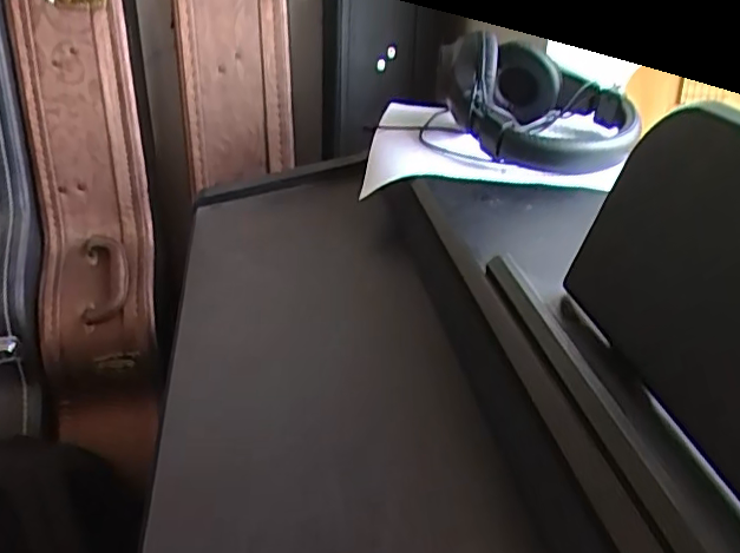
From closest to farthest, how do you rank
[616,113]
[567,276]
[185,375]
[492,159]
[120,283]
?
1. [567,276]
2. [492,159]
3. [616,113]
4. [185,375]
5. [120,283]

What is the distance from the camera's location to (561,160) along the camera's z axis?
0.564 meters

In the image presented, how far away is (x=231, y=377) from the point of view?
27.84 inches

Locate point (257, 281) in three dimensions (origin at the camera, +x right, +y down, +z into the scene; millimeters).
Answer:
(-103, 4, 605)

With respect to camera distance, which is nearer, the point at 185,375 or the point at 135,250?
the point at 185,375

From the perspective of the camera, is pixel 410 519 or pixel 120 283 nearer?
pixel 410 519

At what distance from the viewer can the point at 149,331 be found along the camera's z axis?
38.02 inches

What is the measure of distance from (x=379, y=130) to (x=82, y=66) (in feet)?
1.770

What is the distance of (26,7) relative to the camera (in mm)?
934

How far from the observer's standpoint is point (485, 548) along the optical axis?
311mm

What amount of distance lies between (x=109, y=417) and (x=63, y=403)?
6.9cm

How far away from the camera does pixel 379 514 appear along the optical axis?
693mm

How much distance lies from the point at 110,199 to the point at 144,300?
0.558 ft

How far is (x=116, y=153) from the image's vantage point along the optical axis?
39.23 inches

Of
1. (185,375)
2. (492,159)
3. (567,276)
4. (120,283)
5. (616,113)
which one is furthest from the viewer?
(120,283)

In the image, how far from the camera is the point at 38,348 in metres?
0.951

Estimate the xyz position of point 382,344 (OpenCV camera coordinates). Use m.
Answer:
(0.013, 0.068, 0.654)

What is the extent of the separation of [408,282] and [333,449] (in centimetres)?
23.6

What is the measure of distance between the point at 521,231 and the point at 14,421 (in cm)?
80.2

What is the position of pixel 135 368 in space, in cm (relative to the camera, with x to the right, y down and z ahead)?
(-34.1, 13.4, 95.6)

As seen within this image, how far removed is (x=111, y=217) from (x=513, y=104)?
63.6cm

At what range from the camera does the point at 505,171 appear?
57.2 centimetres

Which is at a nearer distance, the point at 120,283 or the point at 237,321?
the point at 237,321
